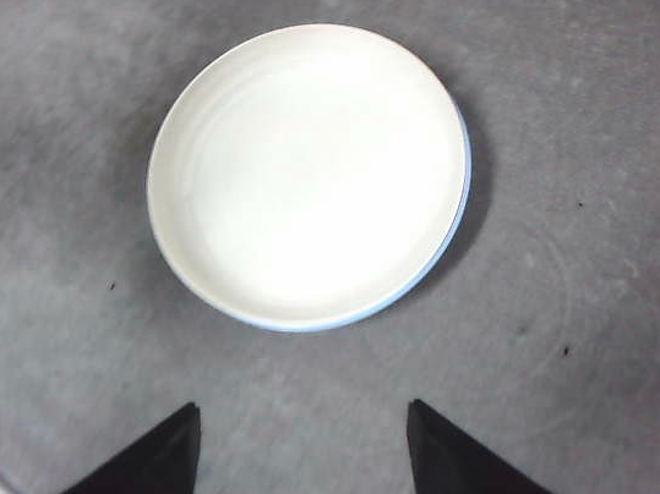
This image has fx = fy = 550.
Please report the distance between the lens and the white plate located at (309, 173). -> 37.2 centimeters
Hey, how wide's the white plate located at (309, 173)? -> 20.0 centimeters
